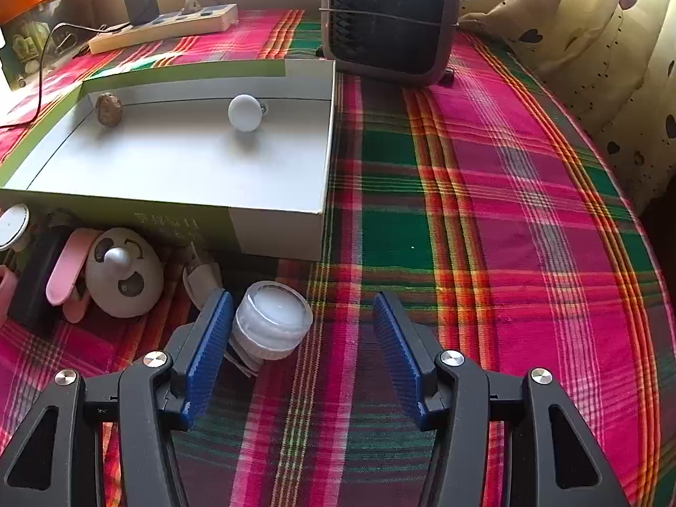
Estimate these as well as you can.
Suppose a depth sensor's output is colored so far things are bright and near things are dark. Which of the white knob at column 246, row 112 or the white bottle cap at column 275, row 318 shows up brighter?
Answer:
the white knob
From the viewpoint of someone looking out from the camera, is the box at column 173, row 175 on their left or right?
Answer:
left
